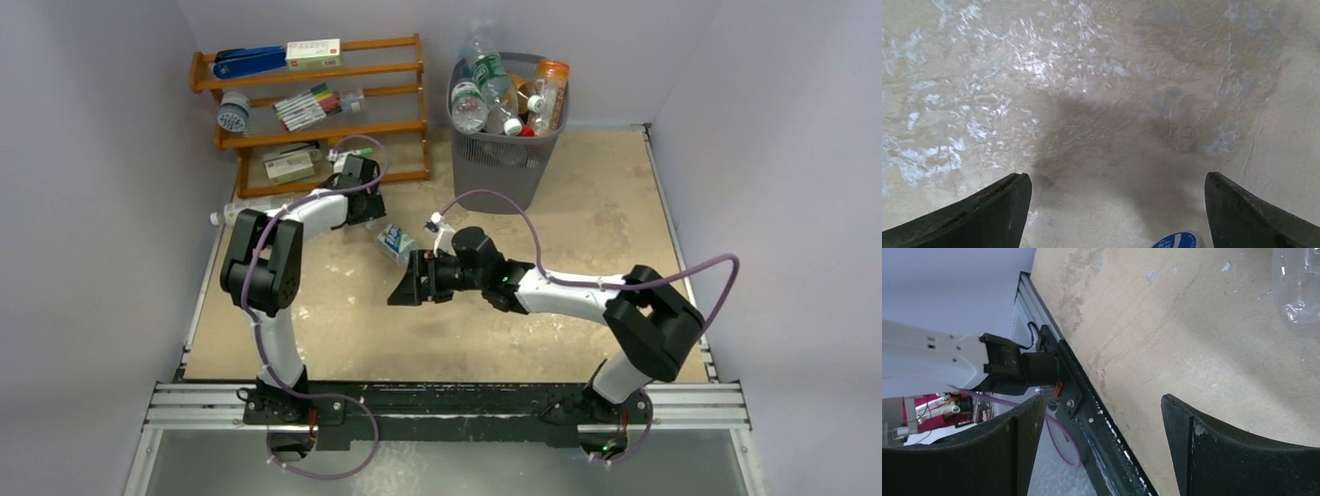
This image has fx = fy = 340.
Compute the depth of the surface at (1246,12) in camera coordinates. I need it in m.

0.146 meters.

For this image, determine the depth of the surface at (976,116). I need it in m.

0.164 meters.

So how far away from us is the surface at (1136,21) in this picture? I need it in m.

0.151 meters.

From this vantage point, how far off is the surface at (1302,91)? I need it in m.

0.150 meters.

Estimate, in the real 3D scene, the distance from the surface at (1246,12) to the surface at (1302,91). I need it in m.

0.046 meters.

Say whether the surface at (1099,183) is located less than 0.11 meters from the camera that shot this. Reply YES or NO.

NO.

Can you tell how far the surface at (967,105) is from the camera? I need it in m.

0.163 meters.

